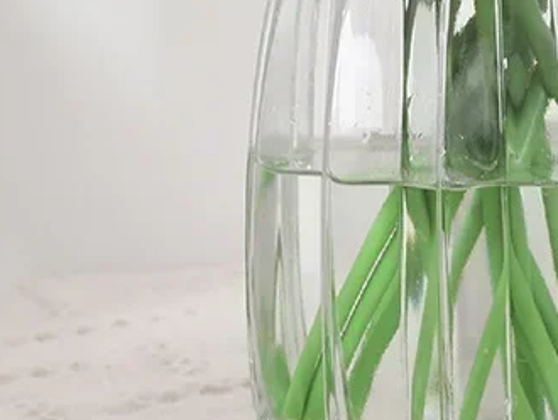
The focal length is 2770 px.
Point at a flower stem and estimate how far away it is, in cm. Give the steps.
Location: (340, 309)
Edge pixels: (284, 415), (396, 188)
Size in the image = sqrt((396 - 284)**2 + (415 - 188)**2) = 253 px
Physical size ~ 8.5 cm
Depth = focal length * physical size / size in the image = 2770 * 8.5 / 253 = 93.1 cm
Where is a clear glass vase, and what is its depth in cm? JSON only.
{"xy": [491, 237], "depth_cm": 92.1}
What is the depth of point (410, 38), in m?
0.923
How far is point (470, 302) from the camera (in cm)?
92.4
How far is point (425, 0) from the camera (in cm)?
92.2
